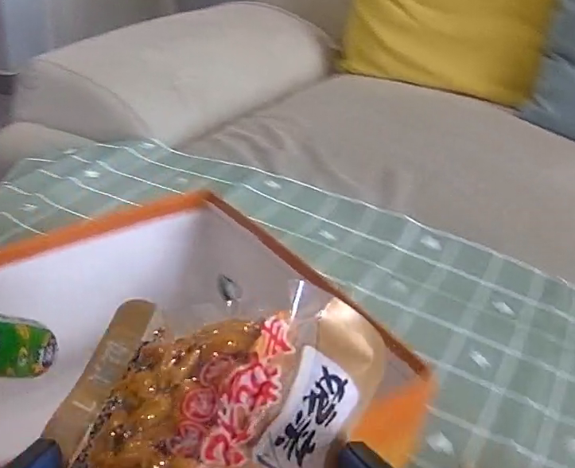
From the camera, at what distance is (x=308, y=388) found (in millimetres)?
127

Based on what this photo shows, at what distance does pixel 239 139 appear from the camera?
0.779 metres

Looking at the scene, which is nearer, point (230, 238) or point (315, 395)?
point (315, 395)

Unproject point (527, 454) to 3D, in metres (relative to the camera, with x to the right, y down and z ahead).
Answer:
(0.174, 0.147, 0.376)

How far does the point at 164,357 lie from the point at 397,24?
102.3 centimetres

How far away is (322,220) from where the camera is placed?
2.049 ft

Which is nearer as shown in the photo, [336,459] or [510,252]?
[336,459]

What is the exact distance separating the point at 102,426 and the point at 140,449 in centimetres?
1.6

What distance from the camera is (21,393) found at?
379 mm

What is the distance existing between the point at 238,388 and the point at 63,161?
65.6 cm

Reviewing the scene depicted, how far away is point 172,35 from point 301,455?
37.51 inches

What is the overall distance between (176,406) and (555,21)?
99.4 cm

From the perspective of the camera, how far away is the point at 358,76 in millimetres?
1079

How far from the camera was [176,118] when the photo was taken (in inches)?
32.49

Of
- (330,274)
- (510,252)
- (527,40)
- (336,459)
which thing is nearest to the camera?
(336,459)

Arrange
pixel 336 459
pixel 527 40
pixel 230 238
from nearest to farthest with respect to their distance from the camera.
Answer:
pixel 336 459
pixel 230 238
pixel 527 40

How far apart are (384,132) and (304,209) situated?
0.800 feet

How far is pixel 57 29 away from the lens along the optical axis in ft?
7.644

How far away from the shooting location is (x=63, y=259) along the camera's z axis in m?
0.361

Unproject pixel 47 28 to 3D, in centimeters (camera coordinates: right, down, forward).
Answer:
(-95.7, -88.1, 223.1)

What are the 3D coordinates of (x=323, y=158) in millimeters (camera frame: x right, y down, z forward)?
(45, -93, 735)

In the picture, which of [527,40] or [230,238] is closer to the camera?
[230,238]

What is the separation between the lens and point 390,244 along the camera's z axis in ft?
1.957
